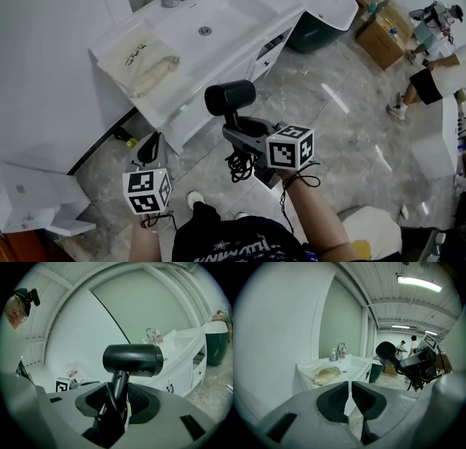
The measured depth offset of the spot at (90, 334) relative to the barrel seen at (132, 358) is 28 inches.
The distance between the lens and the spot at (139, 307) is 28 inches.
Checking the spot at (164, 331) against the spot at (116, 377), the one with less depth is the spot at (116, 377).
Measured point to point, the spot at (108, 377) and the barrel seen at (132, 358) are 37 inches apart.
